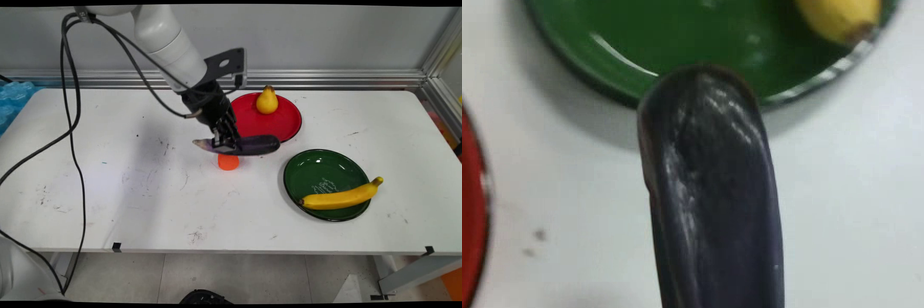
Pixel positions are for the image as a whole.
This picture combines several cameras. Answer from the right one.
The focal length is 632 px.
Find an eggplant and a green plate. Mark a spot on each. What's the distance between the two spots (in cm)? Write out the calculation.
Eggplant: at (717, 237), depth ≈ 16.0 cm
Green plate: at (679, 43), depth ≈ 37.2 cm
Offset in the image plane ≈ 11.7 cm
Depth offset = 37.2 - 16.0 = 21.2 cm
Distance = sqrt(offset in the image plane^2 + depth offset^2) = sqrt(11.7^2 + 21.2^2) = 24.2 cm
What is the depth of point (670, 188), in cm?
15.9
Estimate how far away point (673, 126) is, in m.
0.160
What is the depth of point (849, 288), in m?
0.352
